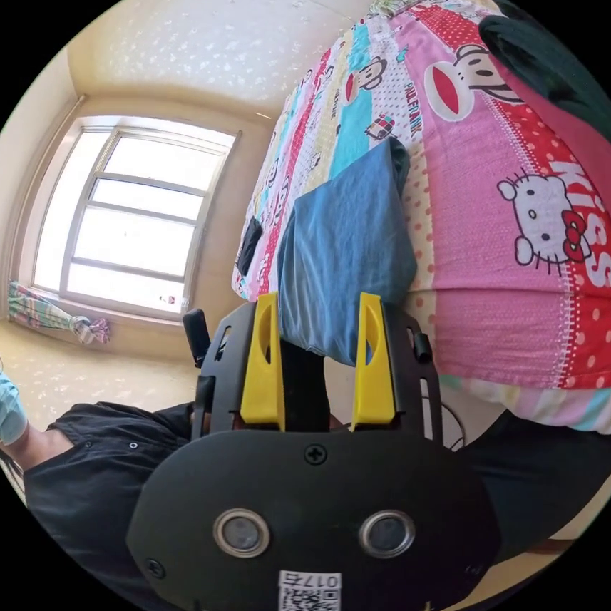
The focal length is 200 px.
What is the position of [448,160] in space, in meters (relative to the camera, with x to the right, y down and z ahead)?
(0.140, -0.141, 0.133)

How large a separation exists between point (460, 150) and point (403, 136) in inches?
4.54

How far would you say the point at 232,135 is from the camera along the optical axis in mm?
1285

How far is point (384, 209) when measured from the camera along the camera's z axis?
6.66 inches

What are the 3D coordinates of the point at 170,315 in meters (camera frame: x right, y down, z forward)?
(-1.081, 0.084, 1.401)

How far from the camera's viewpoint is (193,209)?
4.738ft

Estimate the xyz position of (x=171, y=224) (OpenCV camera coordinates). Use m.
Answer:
(-1.121, -0.664, 1.371)

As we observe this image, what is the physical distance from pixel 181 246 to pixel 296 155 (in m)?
1.338

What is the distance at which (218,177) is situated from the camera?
133.5 centimetres

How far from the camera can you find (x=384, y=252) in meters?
0.165

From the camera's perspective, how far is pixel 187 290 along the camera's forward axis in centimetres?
140.5

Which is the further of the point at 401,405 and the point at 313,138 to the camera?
the point at 313,138

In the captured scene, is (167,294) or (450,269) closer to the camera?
(450,269)

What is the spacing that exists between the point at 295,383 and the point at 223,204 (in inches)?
58.32

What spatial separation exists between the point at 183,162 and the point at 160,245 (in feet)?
2.607

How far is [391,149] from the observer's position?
0.609ft

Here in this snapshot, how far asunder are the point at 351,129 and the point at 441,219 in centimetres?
32.8

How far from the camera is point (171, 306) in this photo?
1400 mm

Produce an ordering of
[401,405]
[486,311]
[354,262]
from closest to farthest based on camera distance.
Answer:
[401,405] → [486,311] → [354,262]

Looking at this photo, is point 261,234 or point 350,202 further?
point 261,234

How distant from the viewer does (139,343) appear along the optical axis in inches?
47.89

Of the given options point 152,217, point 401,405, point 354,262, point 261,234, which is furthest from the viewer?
point 152,217

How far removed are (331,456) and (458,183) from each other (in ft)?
0.696
